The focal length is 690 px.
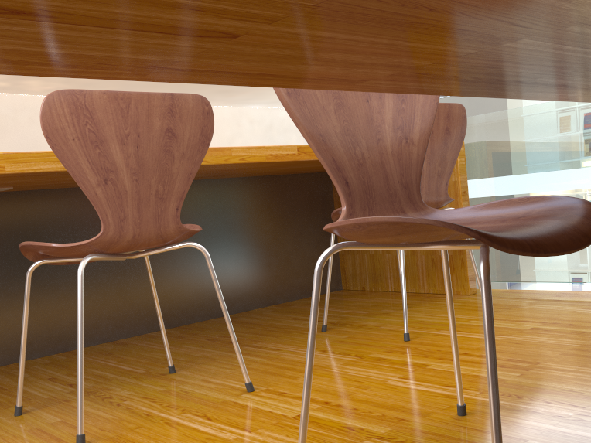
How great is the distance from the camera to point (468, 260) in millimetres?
2658

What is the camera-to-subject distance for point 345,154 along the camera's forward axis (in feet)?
3.47

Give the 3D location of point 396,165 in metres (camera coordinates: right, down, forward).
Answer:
(0.17, -0.09, 1.13)

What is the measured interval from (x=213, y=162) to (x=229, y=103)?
10940mm

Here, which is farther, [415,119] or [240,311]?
[240,311]

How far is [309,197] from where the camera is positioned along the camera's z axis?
311 cm

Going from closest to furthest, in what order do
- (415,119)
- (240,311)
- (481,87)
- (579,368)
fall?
(481,87), (415,119), (579,368), (240,311)

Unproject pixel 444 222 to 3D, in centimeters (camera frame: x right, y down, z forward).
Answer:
(17, 0, 79)

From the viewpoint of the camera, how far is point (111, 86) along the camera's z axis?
35.0 feet

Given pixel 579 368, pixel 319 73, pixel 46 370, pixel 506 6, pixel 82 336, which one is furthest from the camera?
pixel 46 370

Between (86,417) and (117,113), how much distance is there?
675 mm

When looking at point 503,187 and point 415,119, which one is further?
point 503,187

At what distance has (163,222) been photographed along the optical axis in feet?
4.99

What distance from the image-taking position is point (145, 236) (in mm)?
1499

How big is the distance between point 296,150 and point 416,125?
967 millimetres

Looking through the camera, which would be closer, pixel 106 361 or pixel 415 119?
pixel 415 119

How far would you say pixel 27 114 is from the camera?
10.7 meters

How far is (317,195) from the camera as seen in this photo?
314cm

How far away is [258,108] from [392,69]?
1298 cm

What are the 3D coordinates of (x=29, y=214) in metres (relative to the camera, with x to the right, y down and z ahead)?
(-0.88, -0.02, 2.32)

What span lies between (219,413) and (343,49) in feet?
3.45

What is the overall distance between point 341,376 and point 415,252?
129 cm

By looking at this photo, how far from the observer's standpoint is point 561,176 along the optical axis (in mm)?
2485
